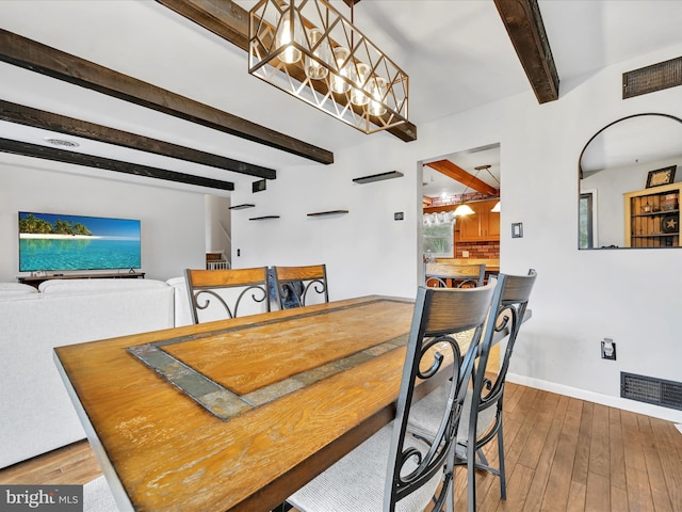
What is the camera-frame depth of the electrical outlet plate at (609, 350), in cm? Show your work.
Edges: (608, 338), (608, 360)
Actual size parallel to the image plane ≈ 15.5 cm
Size in the image = 360 − 338 = 22 px
Focal length ≈ 320 px
Distance from the camera = focal length × actual size / size in the image = 320 × 15.5 / 22 = 225.5 cm
